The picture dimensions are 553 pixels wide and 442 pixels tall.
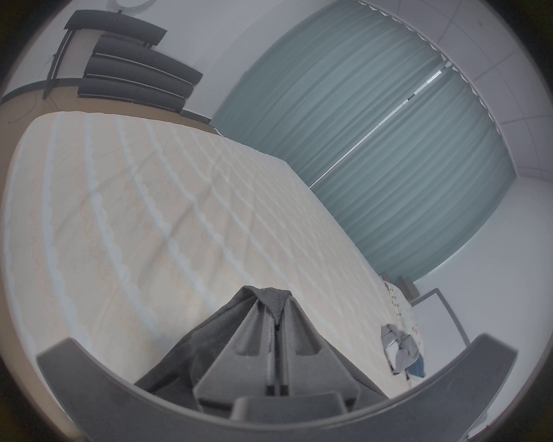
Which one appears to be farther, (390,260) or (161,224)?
(390,260)

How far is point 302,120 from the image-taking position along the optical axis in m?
1.388

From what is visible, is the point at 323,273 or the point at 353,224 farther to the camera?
the point at 353,224

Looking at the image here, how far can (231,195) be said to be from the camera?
0.365 m

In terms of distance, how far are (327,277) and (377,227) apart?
1.308m

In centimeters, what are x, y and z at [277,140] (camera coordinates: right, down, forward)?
(1.7, -90.0, 154.9)

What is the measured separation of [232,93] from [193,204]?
2.139 metres

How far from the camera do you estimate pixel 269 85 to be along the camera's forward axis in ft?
4.532

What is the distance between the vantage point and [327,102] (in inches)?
48.75

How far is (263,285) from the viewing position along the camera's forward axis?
0.841 feet

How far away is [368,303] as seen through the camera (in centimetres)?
56.2

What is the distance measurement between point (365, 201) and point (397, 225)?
44.4 centimetres

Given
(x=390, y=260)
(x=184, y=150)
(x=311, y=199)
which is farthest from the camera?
(x=390, y=260)

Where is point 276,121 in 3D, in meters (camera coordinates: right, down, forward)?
(0.008, -1.124, 1.489)

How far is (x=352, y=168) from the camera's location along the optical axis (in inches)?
52.86

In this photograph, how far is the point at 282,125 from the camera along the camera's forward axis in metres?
1.480

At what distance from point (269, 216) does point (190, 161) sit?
259 millimetres

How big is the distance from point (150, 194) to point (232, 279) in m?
0.191

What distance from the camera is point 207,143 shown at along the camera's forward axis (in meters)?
0.448

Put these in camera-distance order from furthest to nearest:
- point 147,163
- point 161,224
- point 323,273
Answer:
point 323,273 → point 147,163 → point 161,224

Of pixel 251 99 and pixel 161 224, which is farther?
pixel 251 99

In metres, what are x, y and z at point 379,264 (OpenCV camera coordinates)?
(1.183, 0.496, 1.470)

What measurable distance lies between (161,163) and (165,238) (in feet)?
0.592
